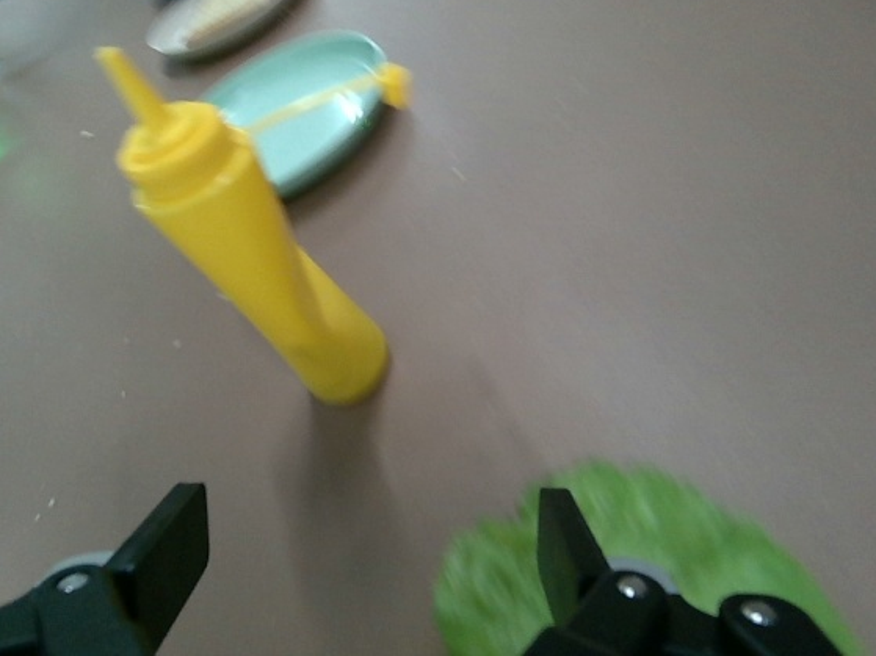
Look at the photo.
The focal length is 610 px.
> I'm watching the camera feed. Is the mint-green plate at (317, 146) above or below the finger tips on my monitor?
above
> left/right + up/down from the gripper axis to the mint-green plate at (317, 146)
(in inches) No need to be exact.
2 inches to the left, then 5 inches up
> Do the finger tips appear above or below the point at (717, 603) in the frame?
above
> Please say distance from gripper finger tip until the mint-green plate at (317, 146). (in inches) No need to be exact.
13 inches
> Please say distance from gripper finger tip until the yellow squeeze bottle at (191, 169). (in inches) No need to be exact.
5 inches
